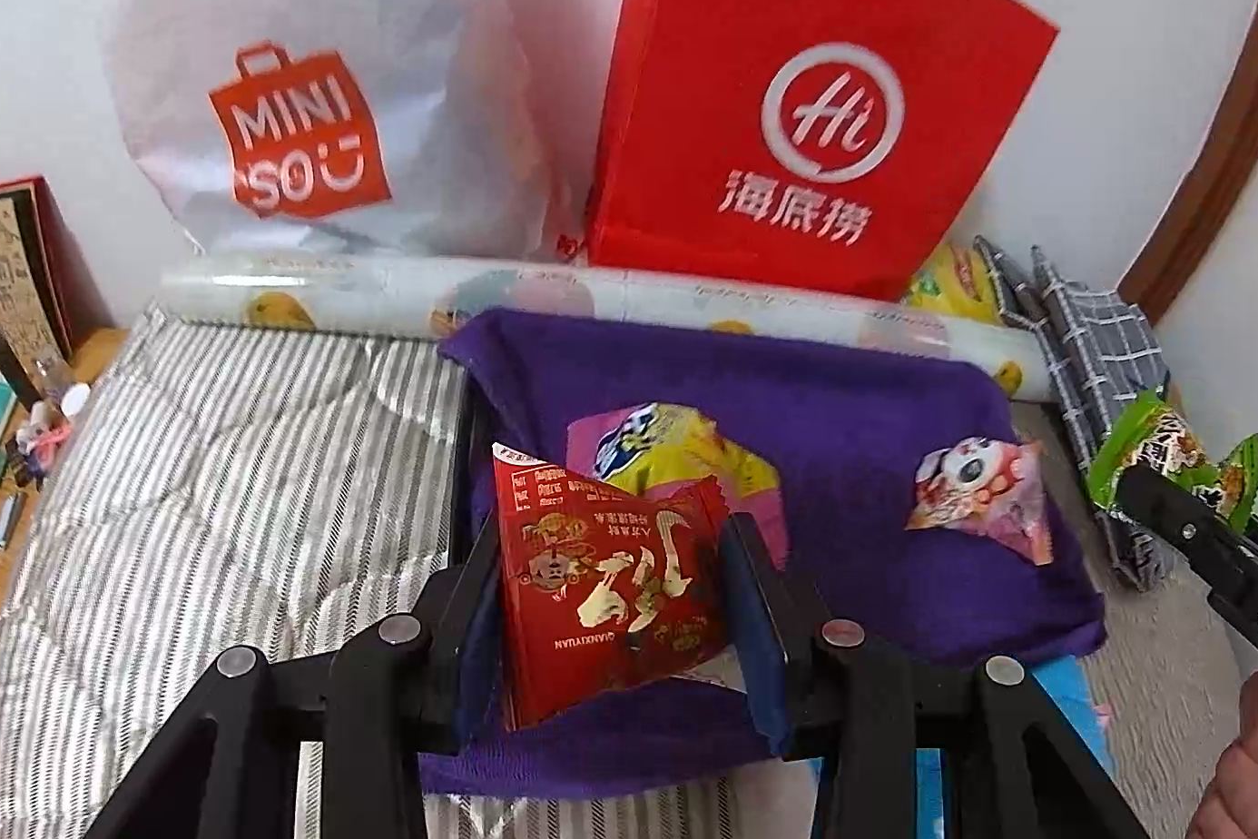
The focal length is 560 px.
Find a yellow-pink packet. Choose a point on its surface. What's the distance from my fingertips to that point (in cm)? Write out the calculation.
Where the fingertips would meet: pixel (620, 528), depth: about 13.1 cm
Yellow-pink packet: pixel (675, 447), depth: about 19.8 cm
Ahead = object depth - fingertip depth = 19.8 - 13.1 = 6.7 cm
Right of the fingertips: about 2.0 cm
Down from the fingertips: about -1.2 cm
Distance = sqrt(ahead^2 + right^2 + down^2) = sqrt(6.7^2 + 2.0^2 + (-1.2)^2) = 7.1 cm
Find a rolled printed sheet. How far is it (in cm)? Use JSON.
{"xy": [430, 292], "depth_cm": 26.8}
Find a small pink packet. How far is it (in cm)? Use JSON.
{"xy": [984, 492], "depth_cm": 24.9}
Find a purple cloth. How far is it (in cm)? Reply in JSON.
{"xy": [848, 401], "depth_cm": 32.2}
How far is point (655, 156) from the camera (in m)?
0.293
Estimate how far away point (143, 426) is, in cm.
21.2
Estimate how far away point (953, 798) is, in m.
0.051
